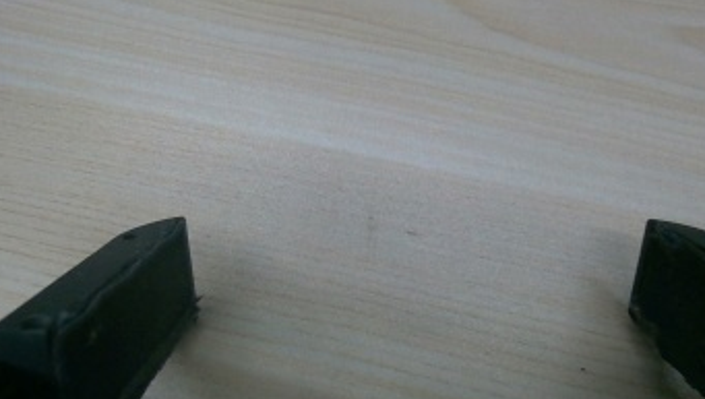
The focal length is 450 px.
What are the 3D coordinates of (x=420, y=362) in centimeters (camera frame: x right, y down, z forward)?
(1.7, 4.1, 11.2)

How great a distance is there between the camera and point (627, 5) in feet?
0.516

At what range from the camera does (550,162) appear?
0.434ft

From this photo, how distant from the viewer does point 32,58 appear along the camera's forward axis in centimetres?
15.6

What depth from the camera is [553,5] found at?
15.8 cm

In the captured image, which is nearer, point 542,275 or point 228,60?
point 542,275

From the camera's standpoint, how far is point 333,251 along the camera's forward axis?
0.124m

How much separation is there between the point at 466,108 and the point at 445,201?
0.033 meters

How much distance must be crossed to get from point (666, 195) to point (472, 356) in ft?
0.247

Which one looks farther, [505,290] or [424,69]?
[424,69]

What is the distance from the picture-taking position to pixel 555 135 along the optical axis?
0.136 m

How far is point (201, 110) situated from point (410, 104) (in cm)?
6.6

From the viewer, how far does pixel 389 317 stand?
0.384ft

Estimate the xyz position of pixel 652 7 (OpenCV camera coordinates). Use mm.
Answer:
(108, -69, 156)

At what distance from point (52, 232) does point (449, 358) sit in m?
0.115

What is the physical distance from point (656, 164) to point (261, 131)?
0.395 ft

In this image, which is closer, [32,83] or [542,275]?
[542,275]

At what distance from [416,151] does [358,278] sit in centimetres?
4.2

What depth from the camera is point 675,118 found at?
0.137 m

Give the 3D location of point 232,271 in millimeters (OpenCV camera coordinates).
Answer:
(-32, 20, 124)

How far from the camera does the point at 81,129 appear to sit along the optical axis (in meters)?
0.143
